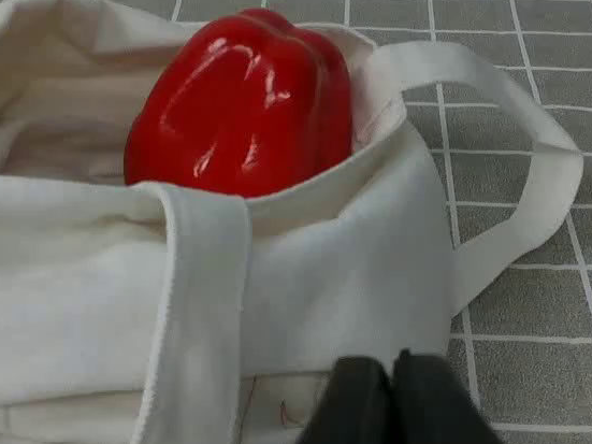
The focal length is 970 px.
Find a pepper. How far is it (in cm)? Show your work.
Pixel: (242, 108)
Opposite edges: (152, 90), (352, 114)
Size in the image = sqrt((352 - 152)^2 + (114 - 90)^2) = 201 px
Actual size: about 7.2 cm
Depth = focal length * actual size / size in the image = 970 * 7.2 / 201 = 34.7 cm
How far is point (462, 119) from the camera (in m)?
0.47
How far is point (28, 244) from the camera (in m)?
0.25
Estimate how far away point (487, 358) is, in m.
0.35
